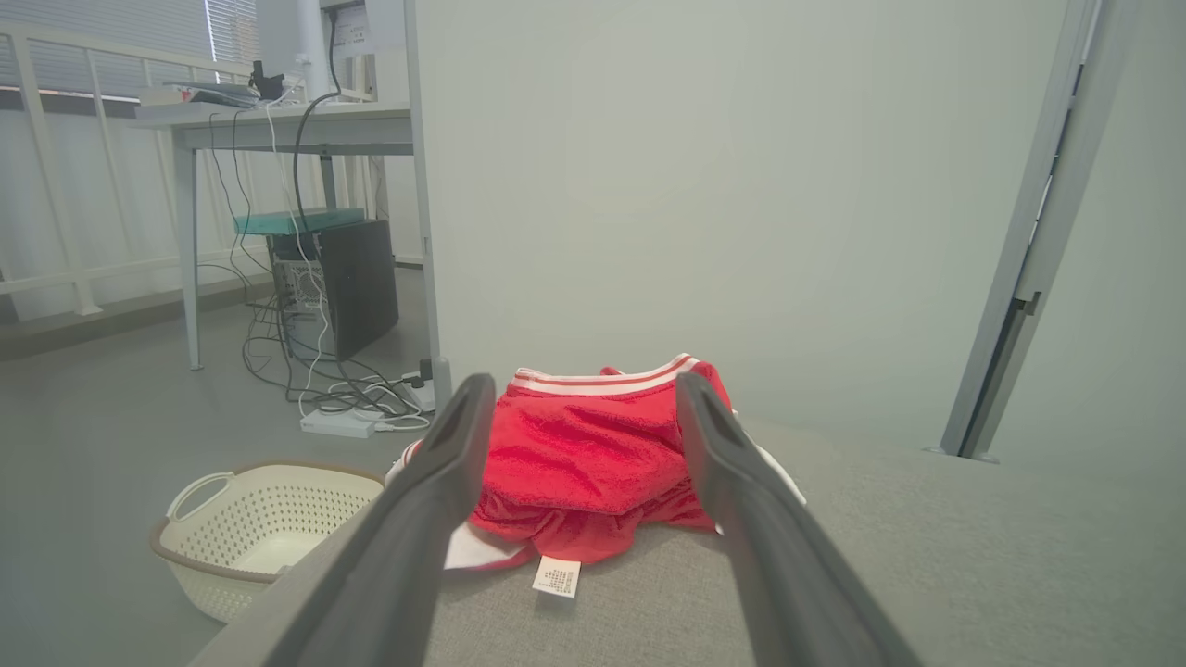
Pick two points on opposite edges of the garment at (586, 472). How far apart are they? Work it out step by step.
Physical size ≈ 13.3 cm
Edge pixels: (578, 376), (594, 561)
Apparent size = sqrt((594 - 578)^2 + (561 - 376)^2) = 186 px
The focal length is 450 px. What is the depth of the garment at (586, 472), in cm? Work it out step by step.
Depth = focal length * physical size / apparent size = 450 * 13.3 / 186 = 32.2 cm
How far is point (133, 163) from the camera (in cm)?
186.8
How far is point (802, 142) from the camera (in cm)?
64.4
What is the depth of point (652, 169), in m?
0.726
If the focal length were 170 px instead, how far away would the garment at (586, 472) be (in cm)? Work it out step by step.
Depth = focal length * physical size / apparent size = 170 * 13.3 / 186 = 12.2 cm
